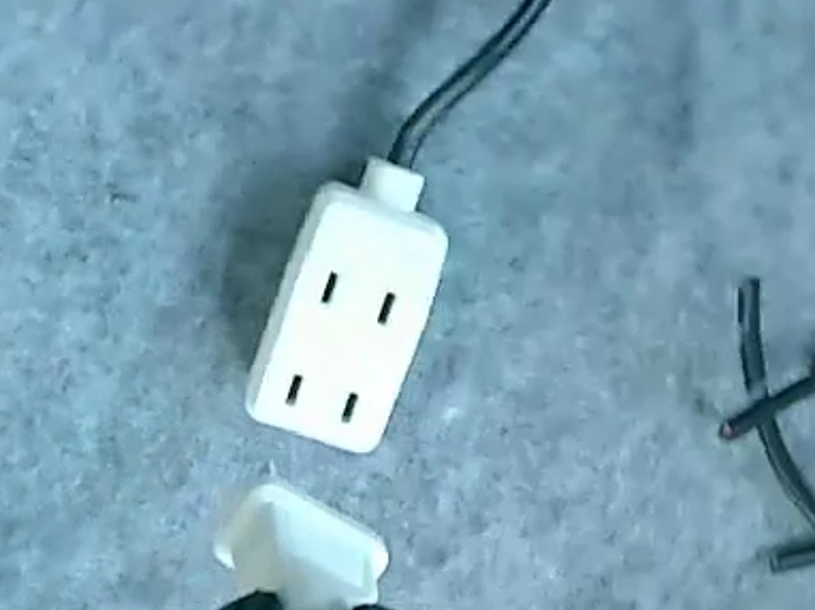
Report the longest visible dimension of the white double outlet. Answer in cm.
5.7 centimeters.
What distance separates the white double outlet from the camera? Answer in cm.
19.1 centimeters.
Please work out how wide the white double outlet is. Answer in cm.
3.0 centimeters.
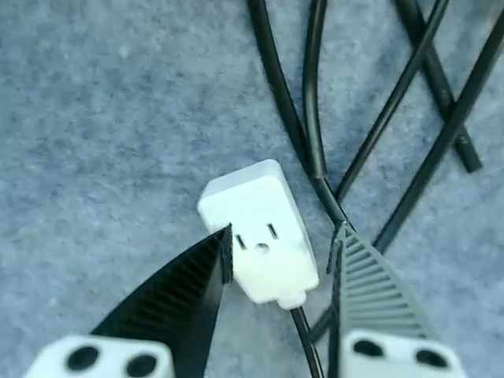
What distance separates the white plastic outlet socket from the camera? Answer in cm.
12.2 centimeters.
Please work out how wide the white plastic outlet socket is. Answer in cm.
2.7 centimeters.
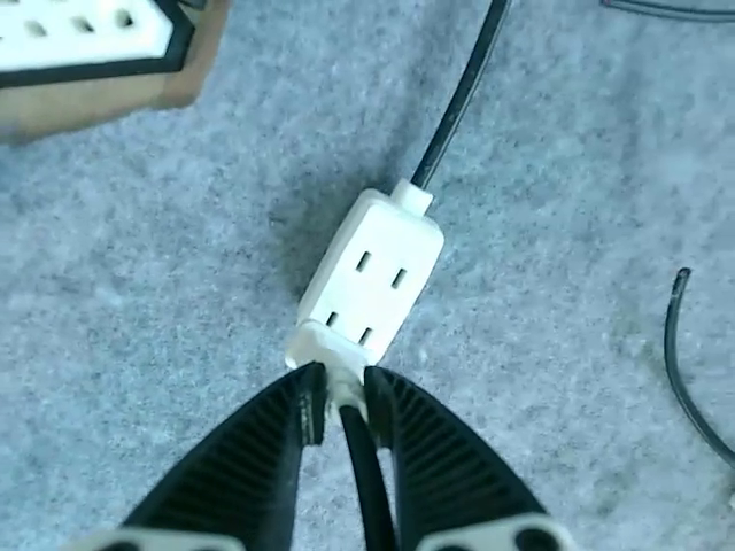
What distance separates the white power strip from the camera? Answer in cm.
12.0 centimeters.
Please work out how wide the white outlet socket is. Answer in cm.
2.9 centimeters.
